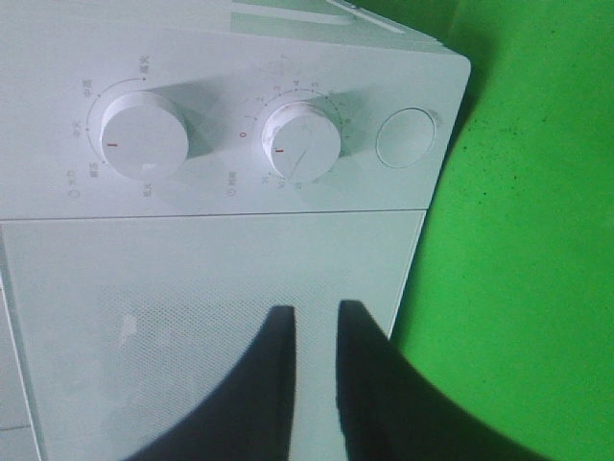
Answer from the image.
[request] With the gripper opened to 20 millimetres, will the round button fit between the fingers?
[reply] nope
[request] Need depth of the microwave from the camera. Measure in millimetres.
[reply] 287 millimetres
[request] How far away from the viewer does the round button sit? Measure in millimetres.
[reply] 261 millimetres
